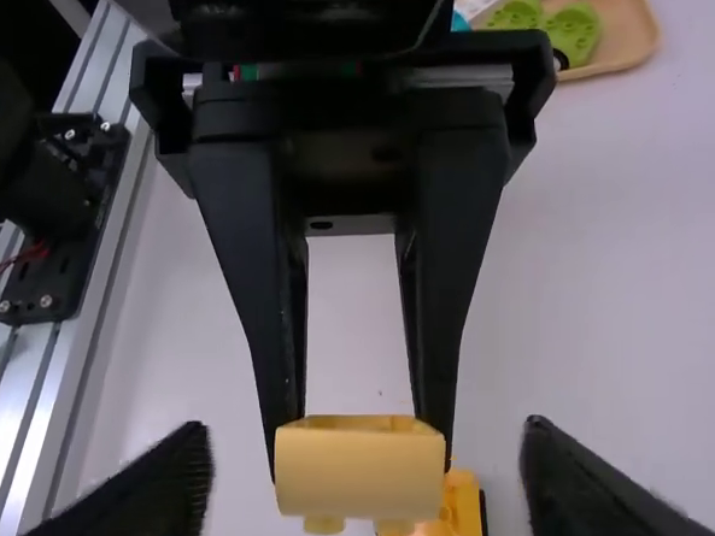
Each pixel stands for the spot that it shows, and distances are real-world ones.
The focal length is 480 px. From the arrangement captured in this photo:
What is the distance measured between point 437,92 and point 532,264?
247 mm

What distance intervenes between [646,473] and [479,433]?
9.2cm

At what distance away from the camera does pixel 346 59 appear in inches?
3.70

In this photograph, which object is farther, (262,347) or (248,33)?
(262,347)

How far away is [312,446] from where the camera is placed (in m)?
0.09

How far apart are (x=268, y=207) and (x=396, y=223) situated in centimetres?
4.6

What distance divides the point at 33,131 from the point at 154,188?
13.1 cm

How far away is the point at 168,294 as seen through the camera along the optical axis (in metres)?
0.40

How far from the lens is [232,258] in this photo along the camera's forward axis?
103mm

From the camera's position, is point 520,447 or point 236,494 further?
point 236,494

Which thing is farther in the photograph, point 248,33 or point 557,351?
point 557,351

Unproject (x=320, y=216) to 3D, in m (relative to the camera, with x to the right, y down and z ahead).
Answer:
(-0.011, -0.015, 0.138)

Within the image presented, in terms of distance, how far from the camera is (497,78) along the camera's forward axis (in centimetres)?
11.4

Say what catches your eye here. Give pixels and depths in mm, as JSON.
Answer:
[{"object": "yellow block", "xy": [361, 477], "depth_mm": 88}]

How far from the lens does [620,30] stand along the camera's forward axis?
15.99 inches

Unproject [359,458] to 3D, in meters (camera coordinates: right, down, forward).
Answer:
(0.000, 0.035, 0.087)

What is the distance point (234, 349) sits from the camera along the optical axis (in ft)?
1.17

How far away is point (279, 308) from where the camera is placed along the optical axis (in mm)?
103
